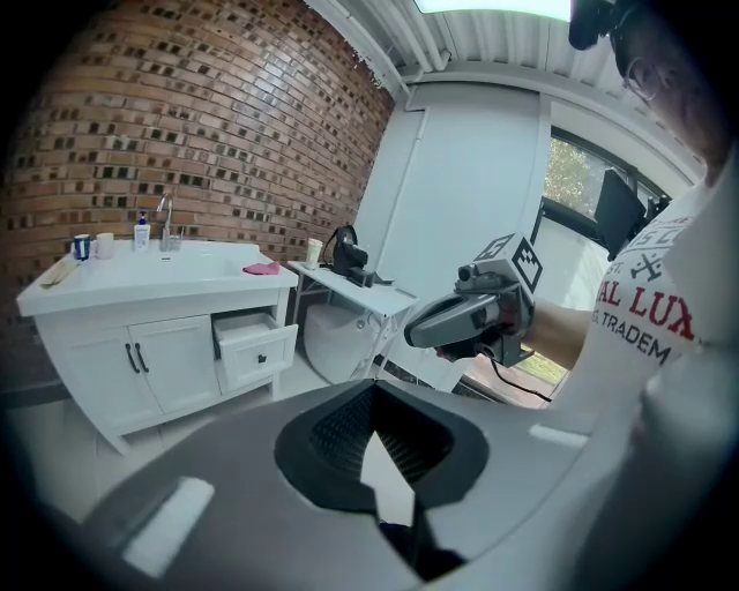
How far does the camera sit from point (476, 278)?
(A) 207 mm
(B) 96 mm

A

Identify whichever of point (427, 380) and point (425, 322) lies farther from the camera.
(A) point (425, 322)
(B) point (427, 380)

B

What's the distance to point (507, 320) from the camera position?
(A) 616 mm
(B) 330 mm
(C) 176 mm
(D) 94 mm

C

